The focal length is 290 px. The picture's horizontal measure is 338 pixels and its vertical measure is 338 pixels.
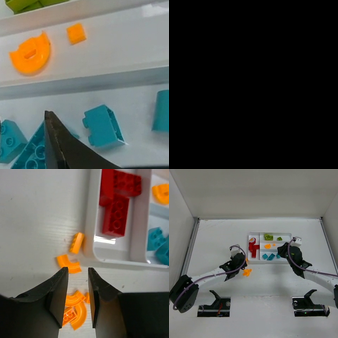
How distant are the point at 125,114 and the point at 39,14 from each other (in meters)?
0.136

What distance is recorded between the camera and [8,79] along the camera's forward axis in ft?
1.041

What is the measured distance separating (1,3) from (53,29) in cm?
8.9

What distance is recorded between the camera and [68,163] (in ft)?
0.265

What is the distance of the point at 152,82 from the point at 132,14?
0.074 m

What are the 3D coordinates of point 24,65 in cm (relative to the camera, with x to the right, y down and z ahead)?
(-6.5, -2.1, 30.6)

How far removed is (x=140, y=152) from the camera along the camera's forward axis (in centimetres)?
25.5

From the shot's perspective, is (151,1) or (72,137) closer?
(72,137)

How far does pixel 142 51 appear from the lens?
0.280 metres

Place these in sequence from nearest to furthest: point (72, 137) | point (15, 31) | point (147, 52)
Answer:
point (72, 137)
point (147, 52)
point (15, 31)

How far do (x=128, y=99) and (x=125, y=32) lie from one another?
0.067m

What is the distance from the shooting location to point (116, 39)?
0.955 ft

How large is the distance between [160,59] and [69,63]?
87 millimetres

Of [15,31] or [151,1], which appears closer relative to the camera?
[151,1]

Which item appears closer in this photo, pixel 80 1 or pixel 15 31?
pixel 80 1

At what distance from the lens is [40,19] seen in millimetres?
307

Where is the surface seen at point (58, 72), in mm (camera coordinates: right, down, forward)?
(-29, -13, 301)

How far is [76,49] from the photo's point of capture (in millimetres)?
302

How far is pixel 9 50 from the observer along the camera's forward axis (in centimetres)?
32.8

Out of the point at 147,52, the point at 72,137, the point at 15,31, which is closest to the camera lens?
the point at 72,137

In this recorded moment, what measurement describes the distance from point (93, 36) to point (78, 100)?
0.228 feet

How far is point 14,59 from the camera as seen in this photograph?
31.2 cm

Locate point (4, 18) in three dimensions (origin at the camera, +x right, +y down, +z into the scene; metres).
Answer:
(-0.088, -0.074, 0.305)
